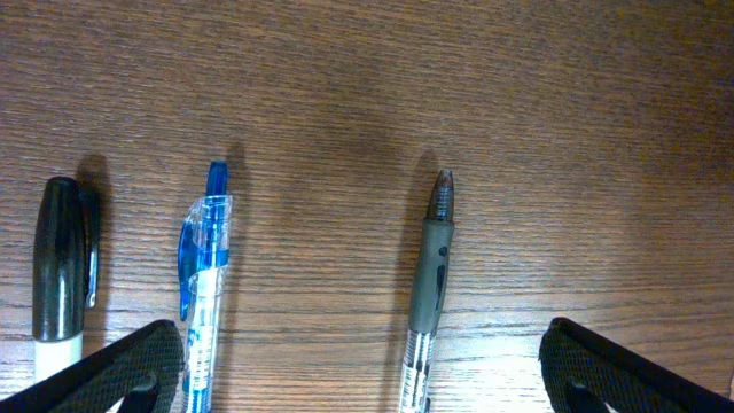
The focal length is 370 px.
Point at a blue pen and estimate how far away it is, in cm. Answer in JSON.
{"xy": [204, 231], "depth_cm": 11.6}
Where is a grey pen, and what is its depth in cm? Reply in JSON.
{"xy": [431, 269], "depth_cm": 12.6}
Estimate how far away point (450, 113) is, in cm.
12.8
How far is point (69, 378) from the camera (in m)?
0.06
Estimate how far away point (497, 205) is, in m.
0.14
